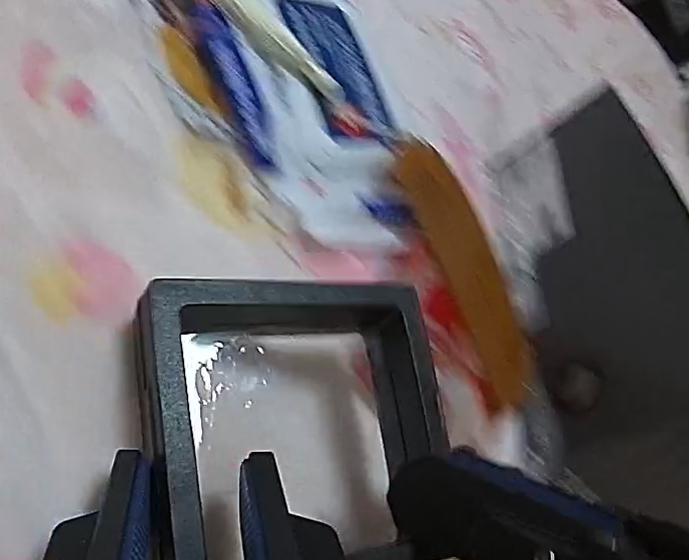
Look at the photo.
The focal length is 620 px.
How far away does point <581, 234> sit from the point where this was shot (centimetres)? 32 centimetres
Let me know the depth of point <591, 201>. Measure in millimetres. 331 millimetres
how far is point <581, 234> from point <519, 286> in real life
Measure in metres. 0.05 metres
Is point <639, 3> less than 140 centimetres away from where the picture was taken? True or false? false
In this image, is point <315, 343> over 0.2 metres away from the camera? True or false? false
